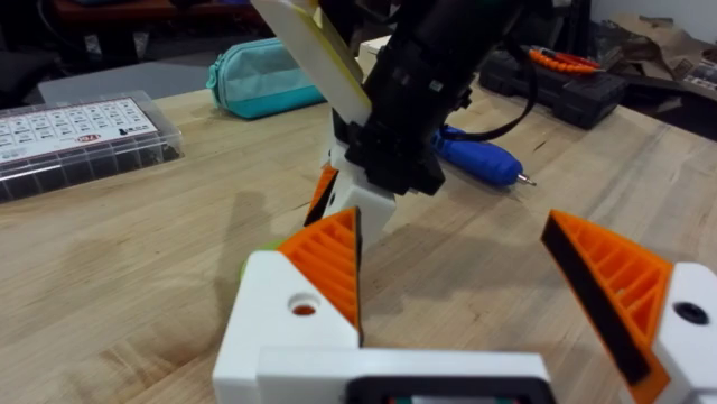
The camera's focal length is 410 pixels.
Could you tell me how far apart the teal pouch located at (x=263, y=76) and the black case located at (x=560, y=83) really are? ~517 millimeters.
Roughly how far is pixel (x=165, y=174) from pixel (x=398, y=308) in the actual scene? ~299 millimeters.
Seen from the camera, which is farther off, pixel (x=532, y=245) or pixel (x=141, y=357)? Pixel (x=532, y=245).
